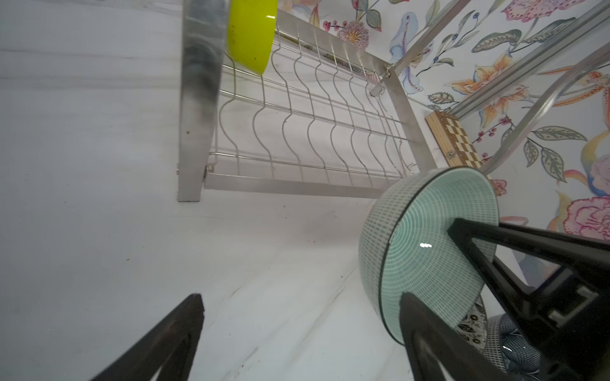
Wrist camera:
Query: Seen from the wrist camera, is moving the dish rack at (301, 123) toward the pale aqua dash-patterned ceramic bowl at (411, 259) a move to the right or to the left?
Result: right
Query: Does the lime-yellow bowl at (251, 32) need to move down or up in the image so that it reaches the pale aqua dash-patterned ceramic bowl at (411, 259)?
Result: down
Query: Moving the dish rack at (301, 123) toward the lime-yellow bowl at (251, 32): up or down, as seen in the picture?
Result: up
